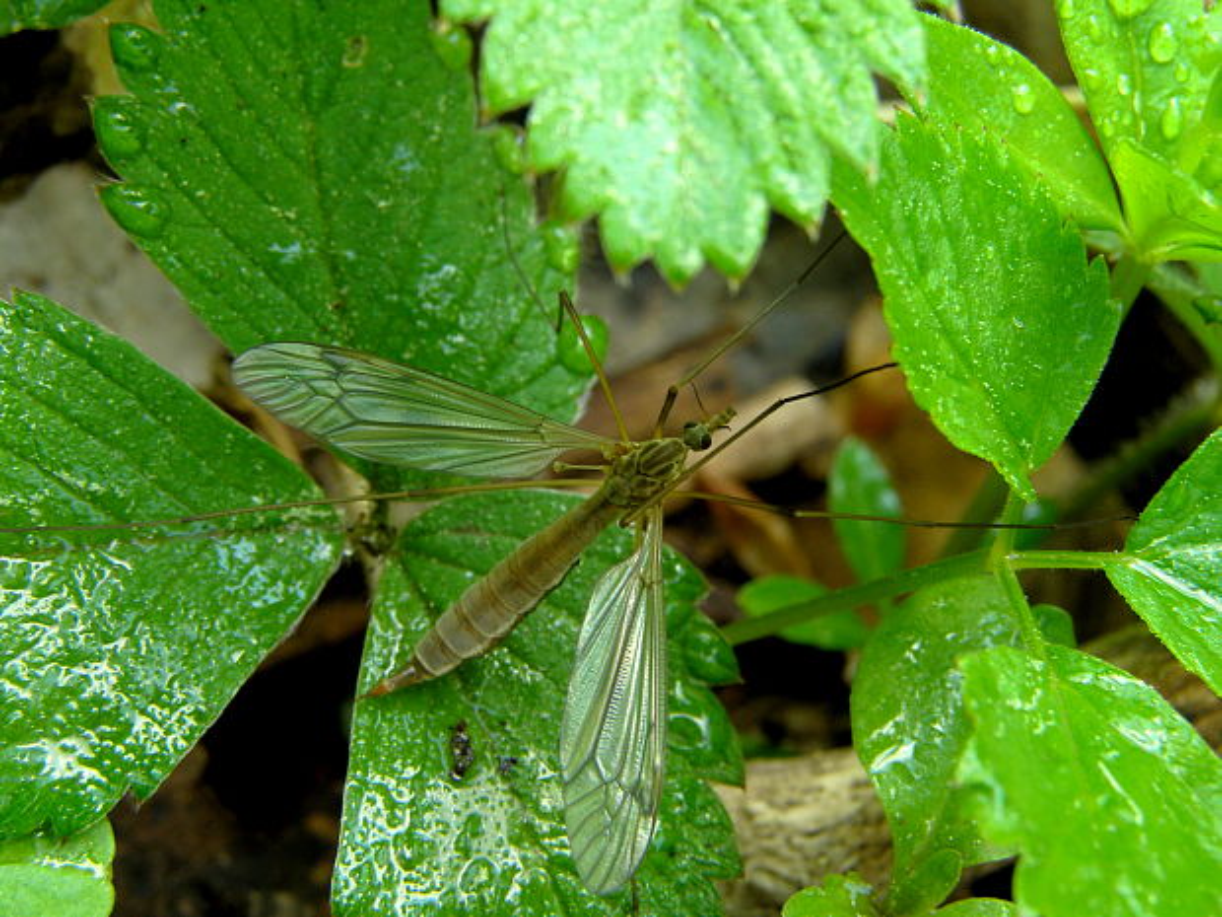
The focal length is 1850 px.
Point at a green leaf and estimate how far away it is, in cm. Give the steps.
Position in the image: (982, 294)
Edge pixels: (903, 117), (1033, 495)
Size in the image = √((1033 - 903)² + (495 - 117)²) = 400 px
Actual size ≈ 2.0 cm
Depth = focal length × actual size / size in the image = 1850 × 2.0 / 400 = 9.2 cm
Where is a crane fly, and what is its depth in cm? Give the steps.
Position in the image: (529, 572)
Edge pixels: (336, 348), (655, 825)
Size in the image = √((655 - 336)² + (825 - 348)²) = 574 px
Actual size ≈ 2.9 cm
Depth = focal length × actual size / size in the image = 1850 × 2.9 / 574 = 9.3 cm
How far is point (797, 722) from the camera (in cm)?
12.8
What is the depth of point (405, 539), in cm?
10.3
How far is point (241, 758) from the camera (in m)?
0.115
